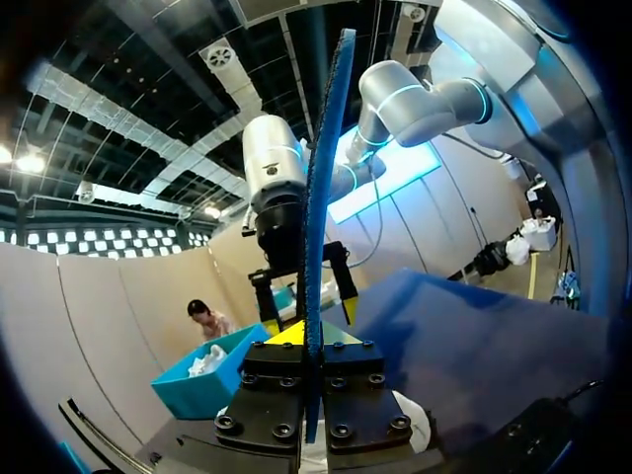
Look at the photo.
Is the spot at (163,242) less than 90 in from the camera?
no
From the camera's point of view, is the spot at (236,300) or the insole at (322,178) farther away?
It would be the spot at (236,300).
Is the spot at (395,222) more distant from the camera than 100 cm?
yes
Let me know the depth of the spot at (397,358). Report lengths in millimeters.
About 361 mm.
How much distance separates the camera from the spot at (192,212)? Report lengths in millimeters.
Somewhere near 6574 mm.
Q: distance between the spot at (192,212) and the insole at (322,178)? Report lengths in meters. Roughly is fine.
Looks like 7.93 m.
